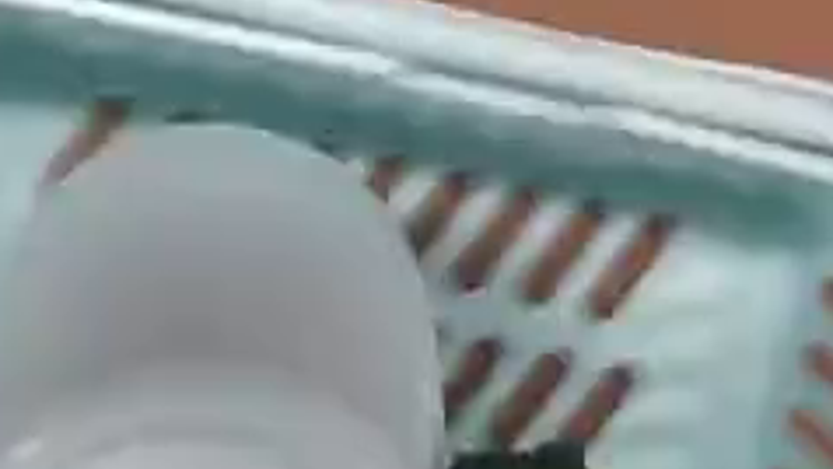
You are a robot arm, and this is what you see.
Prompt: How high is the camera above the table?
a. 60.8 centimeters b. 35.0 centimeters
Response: b. 35.0 centimeters

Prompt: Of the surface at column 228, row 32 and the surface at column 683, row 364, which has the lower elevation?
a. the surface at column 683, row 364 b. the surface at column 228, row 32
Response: a. the surface at column 683, row 364

